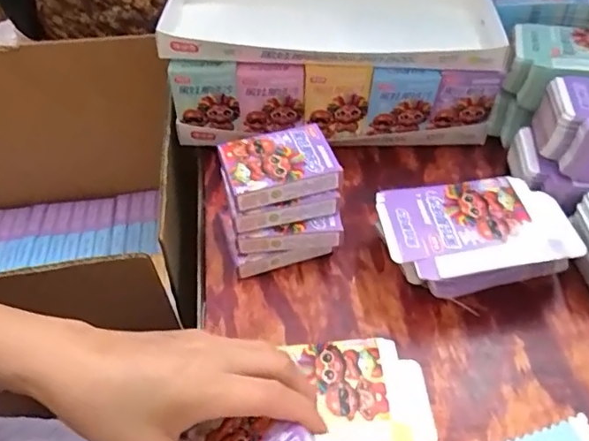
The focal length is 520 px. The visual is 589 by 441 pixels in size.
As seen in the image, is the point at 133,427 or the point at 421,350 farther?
the point at 421,350

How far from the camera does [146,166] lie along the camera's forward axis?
34.88 inches

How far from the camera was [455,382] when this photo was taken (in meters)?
0.405

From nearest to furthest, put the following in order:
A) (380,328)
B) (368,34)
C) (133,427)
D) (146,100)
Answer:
(133,427)
(380,328)
(368,34)
(146,100)

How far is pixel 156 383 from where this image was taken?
0.297 m

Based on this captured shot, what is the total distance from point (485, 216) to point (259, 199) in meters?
0.187

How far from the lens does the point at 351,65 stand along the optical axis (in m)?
0.500

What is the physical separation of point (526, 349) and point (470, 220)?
0.111 m

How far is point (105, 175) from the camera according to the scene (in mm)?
918

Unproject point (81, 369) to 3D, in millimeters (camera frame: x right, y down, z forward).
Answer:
(-118, 83, 302)

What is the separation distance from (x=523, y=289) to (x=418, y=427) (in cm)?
16.1

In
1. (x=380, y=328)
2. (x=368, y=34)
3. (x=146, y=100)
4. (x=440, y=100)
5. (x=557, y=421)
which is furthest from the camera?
(x=146, y=100)

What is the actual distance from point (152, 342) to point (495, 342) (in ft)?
0.888

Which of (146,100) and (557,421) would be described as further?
(146,100)

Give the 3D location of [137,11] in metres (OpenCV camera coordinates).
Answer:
(-0.260, -0.348, 0.867)

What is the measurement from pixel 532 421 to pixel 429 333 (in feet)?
0.316

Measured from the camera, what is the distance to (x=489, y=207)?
1.423ft

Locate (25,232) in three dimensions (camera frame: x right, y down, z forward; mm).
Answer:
(-405, 18, 810)

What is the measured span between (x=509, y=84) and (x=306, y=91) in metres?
0.216

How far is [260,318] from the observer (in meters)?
0.444

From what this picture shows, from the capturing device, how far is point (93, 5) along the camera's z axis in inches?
33.72

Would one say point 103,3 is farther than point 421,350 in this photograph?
Yes

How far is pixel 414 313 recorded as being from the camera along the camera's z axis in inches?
17.46
